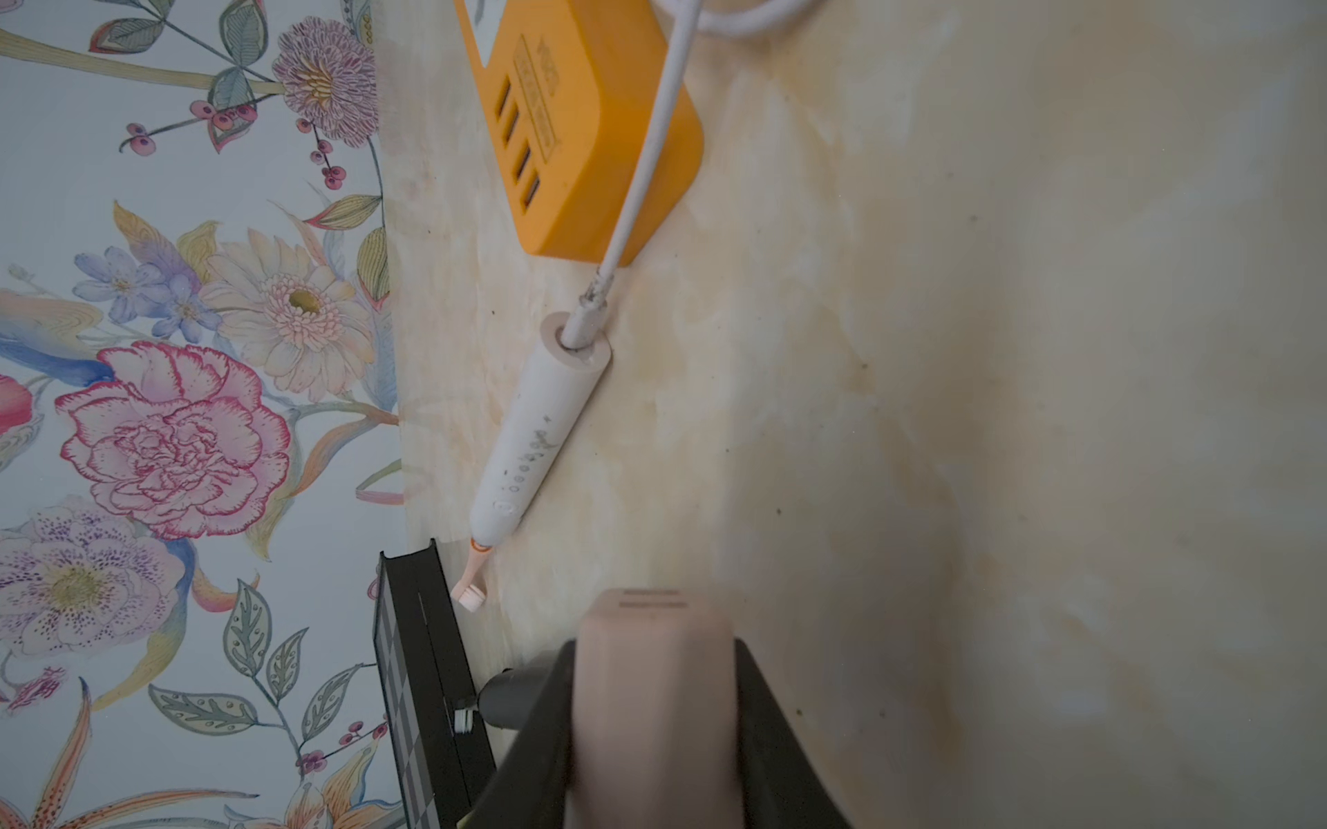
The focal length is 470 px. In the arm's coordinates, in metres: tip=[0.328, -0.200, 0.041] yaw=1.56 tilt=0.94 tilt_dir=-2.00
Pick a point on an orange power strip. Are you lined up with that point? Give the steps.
Orange power strip: pixel (564, 59)
Where the gripper would land if lowered vertically: (754, 613)
Offset right in the picture: about -0.032 m
Offset up in the picture: about 0.121 m
Picture right, in the arm's axes = (cos(yaw), sin(yaw)) = (cos(1.56), sin(1.56)) = (0.011, 1.000)
Picture up, in the arm's axes = (-sin(yaw), cos(yaw)) = (-1.000, 0.011)
Move = offset right * picture right + offset up * picture up = -0.032 * (0.011, 1.000) + 0.121 * (-1.000, 0.011) = (-0.121, -0.031) m
New position = tip + move = (0.328, -0.200) + (-0.121, -0.031) = (0.207, -0.231) m
Distance to move = sqrt((-0.121)^2 + (-0.031)^2) = 0.125 m
Lined up (within 0.02 m)? 0.125 >= 0.02, so no
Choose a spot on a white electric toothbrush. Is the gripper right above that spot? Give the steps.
White electric toothbrush: pixel (569, 358)
Where the gripper would land if lowered vertically: (754, 613)
Offset right in the picture: about -0.060 m
Offset up in the picture: about 0.057 m
Picture right, in the arm's axes = (cos(yaw), sin(yaw)) = (cos(1.56), sin(1.56)) = (0.011, 1.000)
Picture up, in the arm's axes = (-sin(yaw), cos(yaw)) = (-1.000, 0.011)
Move = offset right * picture right + offset up * picture up = -0.060 * (0.011, 1.000) + 0.057 * (-1.000, 0.011) = (-0.058, -0.059) m
New position = tip + move = (0.328, -0.200) + (-0.058, -0.059) = (0.270, -0.259) m
Distance to move = sqrt((-0.058)^2 + (-0.059)^2) = 0.083 m
Lined up (within 0.02 m)? 0.083 >= 0.02, so no
